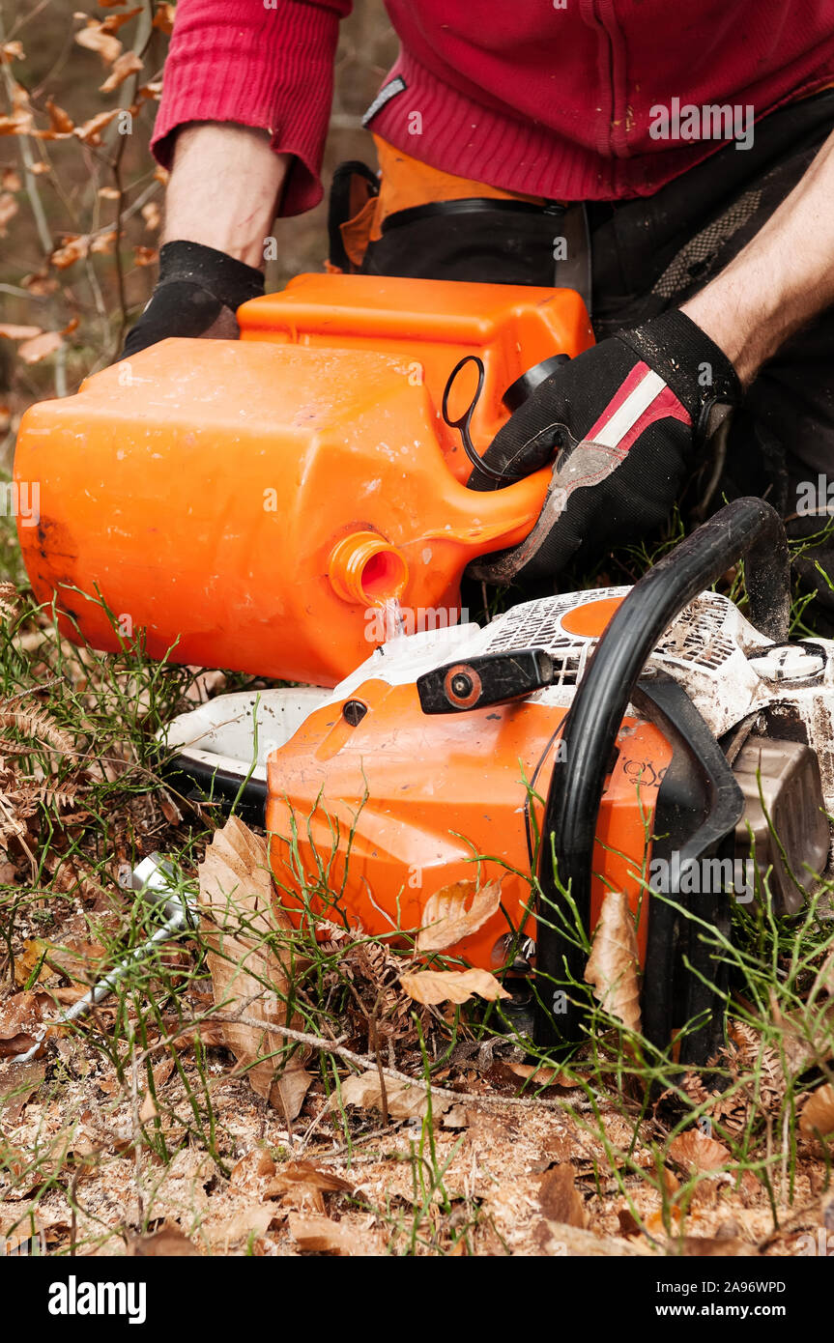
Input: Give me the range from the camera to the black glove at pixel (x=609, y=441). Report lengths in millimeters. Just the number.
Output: 948
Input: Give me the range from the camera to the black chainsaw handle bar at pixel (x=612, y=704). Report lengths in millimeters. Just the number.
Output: 748
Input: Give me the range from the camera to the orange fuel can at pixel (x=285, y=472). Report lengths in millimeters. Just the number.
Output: 880
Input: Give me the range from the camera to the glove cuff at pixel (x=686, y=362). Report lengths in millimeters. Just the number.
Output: 972
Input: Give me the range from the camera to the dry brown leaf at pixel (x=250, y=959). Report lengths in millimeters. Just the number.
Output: 849
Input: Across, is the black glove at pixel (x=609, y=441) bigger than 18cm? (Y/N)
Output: N.
